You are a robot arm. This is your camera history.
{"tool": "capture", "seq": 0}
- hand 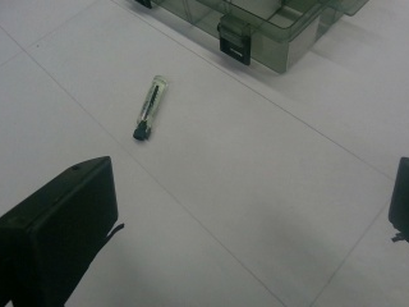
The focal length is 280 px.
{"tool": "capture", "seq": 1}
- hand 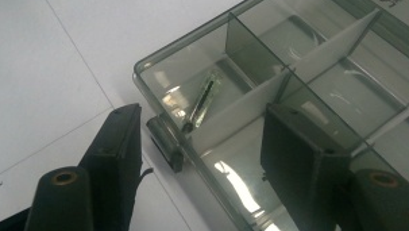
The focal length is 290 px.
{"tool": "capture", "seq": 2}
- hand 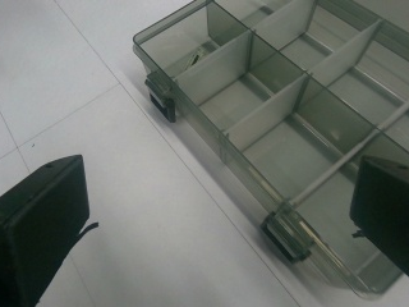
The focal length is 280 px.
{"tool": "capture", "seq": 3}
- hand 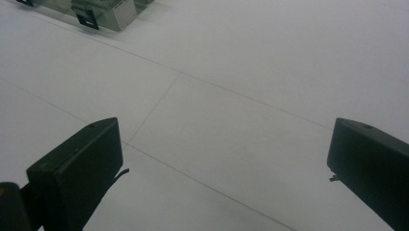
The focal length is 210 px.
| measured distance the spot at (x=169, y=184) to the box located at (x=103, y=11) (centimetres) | 20 |
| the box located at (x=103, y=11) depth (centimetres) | 23 |
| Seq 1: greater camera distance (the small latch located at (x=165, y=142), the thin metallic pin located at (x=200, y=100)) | thin metallic pin |
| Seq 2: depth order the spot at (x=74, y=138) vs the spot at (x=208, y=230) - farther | spot at (x=74, y=138) |
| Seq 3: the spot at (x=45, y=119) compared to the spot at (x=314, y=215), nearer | spot at (x=314, y=215) |
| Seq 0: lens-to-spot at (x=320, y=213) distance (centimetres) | 15 |
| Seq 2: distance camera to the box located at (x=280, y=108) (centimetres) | 17 |
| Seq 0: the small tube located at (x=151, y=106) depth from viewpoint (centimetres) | 20 |
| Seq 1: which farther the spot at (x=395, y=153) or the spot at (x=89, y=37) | spot at (x=89, y=37) |
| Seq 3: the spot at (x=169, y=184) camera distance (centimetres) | 16 |
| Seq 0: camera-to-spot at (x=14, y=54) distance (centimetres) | 26 |
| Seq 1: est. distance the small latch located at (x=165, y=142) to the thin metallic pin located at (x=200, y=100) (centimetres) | 4 |
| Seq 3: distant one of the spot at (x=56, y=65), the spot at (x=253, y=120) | spot at (x=56, y=65) |
